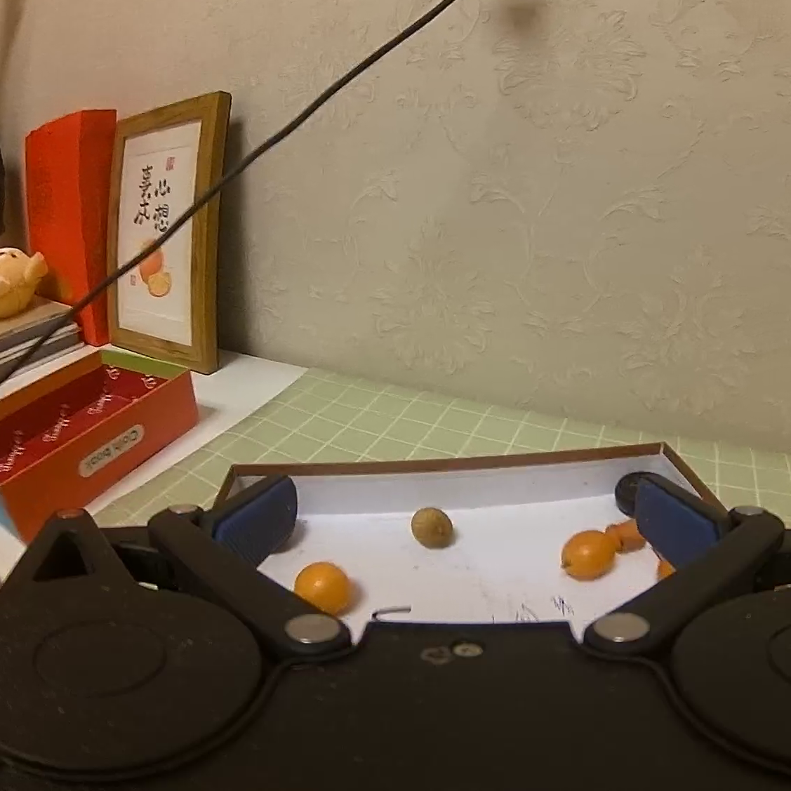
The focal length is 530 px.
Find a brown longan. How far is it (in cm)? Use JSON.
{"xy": [430, 528], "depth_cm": 32.6}
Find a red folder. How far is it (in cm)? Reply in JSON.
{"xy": [64, 216], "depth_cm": 60.3}
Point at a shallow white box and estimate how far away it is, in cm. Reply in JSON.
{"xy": [482, 475], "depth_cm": 36.7}
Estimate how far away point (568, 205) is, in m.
0.47
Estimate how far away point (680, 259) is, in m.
0.45
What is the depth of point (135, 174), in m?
0.59
